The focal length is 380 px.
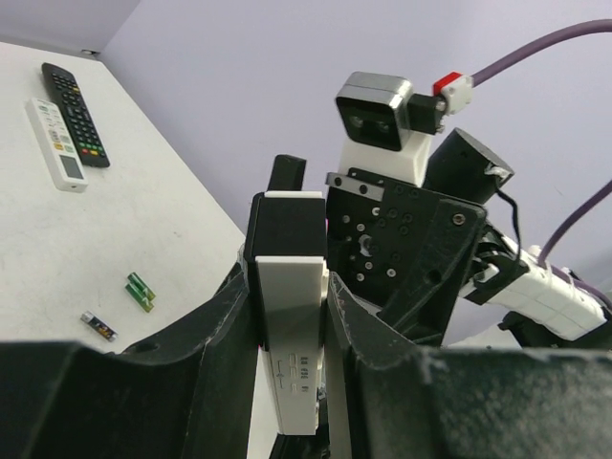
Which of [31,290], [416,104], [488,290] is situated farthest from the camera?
[31,290]

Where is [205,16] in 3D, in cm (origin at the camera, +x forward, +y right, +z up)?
(71.6, -19.0, 41.7)

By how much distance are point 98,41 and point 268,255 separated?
86.9 centimetres

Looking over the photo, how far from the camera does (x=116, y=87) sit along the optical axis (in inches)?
28.92

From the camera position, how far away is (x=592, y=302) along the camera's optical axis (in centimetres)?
41.2

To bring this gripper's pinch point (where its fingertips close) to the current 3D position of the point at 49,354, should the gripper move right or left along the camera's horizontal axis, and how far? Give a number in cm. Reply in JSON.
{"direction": "left", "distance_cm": 1.8}

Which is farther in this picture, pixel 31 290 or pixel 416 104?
pixel 31 290

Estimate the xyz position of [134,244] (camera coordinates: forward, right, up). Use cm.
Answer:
(52.7, -23.9, -1.5)

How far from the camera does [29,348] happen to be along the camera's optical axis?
0.03 m

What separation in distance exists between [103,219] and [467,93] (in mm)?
470

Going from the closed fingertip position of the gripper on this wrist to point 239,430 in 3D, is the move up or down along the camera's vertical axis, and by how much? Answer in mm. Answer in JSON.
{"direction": "down", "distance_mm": 38}

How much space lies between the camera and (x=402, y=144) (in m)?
0.23

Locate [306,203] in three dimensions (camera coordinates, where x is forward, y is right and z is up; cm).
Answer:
(11.4, 0.1, 0.9)

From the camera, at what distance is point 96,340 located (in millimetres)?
399

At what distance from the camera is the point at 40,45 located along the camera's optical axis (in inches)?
25.62

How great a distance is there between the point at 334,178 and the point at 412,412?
23.0 centimetres

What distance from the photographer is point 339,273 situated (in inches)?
10.16

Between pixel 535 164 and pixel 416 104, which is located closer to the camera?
pixel 416 104

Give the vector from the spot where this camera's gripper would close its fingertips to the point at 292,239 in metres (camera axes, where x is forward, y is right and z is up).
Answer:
(-0.045, 0.002, 0.016)

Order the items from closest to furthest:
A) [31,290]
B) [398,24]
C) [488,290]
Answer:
1. [488,290]
2. [31,290]
3. [398,24]

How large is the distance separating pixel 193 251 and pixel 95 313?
22.0cm

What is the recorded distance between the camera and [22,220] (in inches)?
16.27

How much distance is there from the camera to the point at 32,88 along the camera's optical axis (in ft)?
1.80

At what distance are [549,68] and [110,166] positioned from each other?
0.75m

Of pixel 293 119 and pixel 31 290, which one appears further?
pixel 293 119

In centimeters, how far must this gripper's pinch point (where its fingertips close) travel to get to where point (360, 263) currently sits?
11.3

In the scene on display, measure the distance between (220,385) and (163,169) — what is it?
2.221 feet
